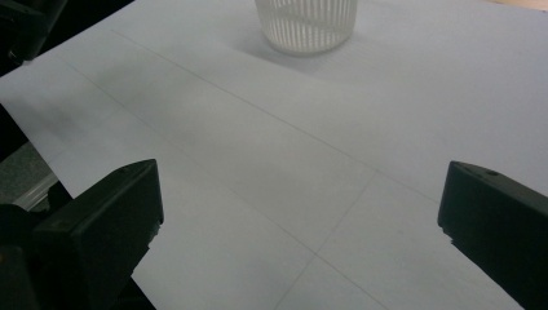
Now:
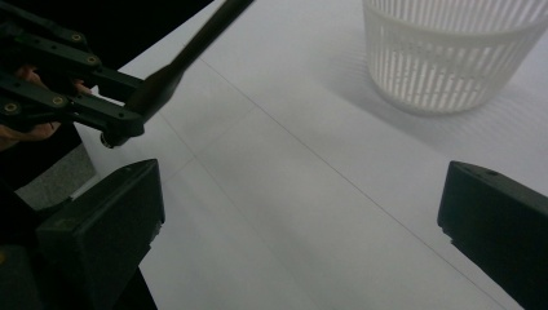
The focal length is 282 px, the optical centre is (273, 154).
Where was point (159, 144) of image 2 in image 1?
[88, 101]
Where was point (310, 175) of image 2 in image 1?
[219, 103]
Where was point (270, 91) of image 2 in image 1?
[188, 54]
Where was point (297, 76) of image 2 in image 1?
[210, 42]
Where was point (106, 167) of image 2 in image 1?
[33, 125]
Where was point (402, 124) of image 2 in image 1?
[287, 63]
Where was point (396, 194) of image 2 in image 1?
[282, 105]
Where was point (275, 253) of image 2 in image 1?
[191, 157]
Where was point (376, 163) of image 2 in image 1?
[268, 89]
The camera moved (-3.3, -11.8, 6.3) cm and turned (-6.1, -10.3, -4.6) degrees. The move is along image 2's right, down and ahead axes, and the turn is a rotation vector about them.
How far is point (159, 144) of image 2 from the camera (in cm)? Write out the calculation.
Match in image 1: (88, 101)
Lens distortion: small
With the camera's turn undone = (88, 101) rotated by (6.1, 10.3, 4.6) degrees = (155, 64)
Parallax in y = 64 − 144 = -80 px
Pixels from centre = 64 − 154 = -90 px
Depth = (focal length × move down − pixels from centre × move ahead) / parallax = (282 × (-11.8) − (-90) × 6.3) / (-80) = (-3327.6 − (-567)) / (-80) = -2760.6 / (-80) = 34.5 cm
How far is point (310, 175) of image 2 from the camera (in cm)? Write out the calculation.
Match in image 1: (219, 103)
Lens distortion: small
With the camera's turn undone = (219, 103) rotated by (6.1, 10.3, 4.6) degrees = (275, 70)
Parallax in y = 70 − 175 = -105 px
Pixels from centre = 70 − 154 = -84 px
Depth = (focal length × move down − pixels from centre × move ahead) / parallax = (282 × (-11.8) − (-84) × 6.3) / (-105) = (-3327.6 − (-529.2)) / (-105) = -2798.4 / (-105) = 26.7 cm
